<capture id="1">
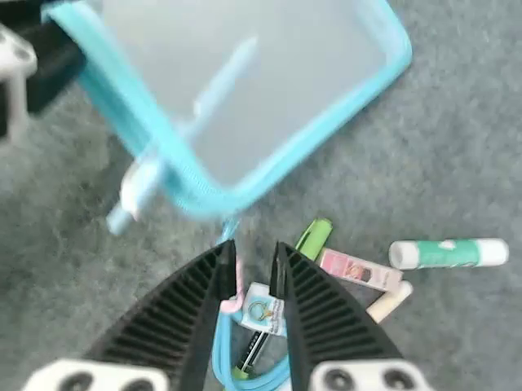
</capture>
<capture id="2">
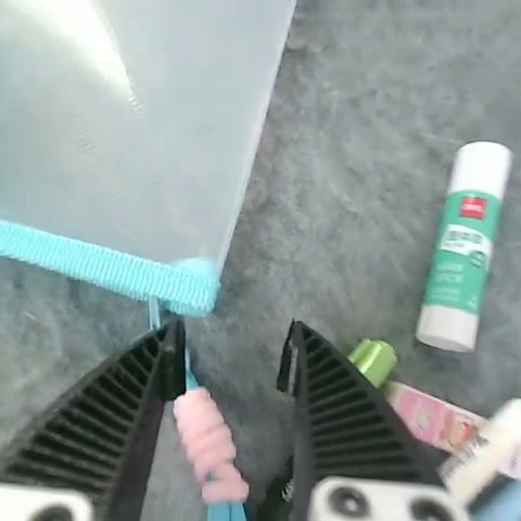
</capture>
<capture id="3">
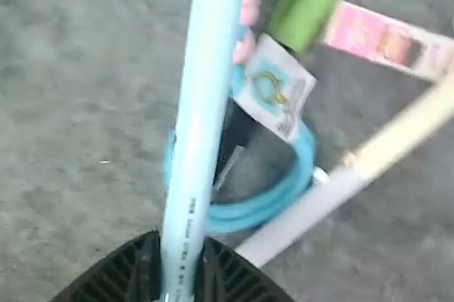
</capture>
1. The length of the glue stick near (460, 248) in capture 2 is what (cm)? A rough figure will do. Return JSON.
{"estimate_cm": 8}
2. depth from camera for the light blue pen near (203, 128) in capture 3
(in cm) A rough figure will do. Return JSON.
{"estimate_cm": 12}
